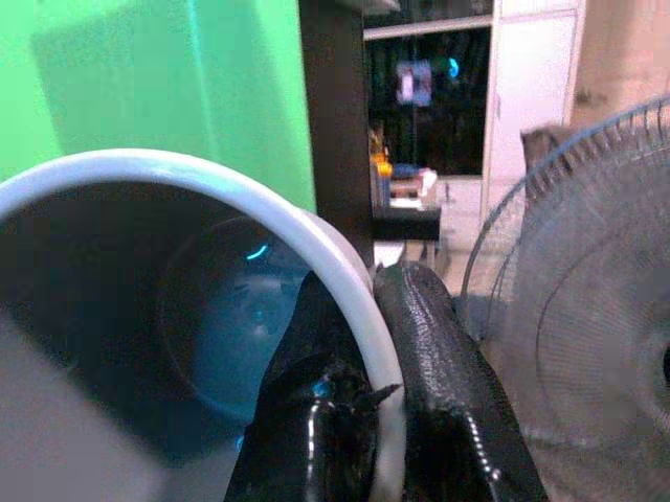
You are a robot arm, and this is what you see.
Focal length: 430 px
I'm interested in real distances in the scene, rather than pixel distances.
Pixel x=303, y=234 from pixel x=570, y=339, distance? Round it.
41 cm.

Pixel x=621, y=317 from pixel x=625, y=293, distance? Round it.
2 cm.

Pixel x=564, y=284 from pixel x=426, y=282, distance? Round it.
38 cm.

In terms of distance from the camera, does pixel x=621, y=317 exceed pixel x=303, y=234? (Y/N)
Y.

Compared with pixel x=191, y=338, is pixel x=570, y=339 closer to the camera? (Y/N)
N.

